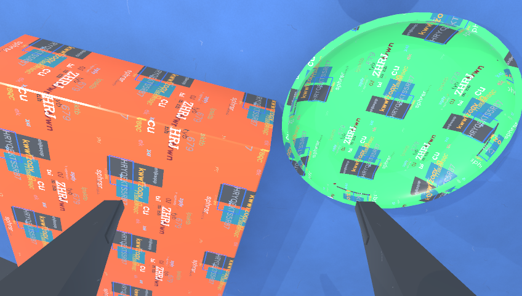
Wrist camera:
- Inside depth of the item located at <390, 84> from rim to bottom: 0.017 m
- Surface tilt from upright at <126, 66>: 0 degrees
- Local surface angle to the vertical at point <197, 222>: 90 degrees
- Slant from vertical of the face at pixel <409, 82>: 90 degrees
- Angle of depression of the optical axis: 53 degrees
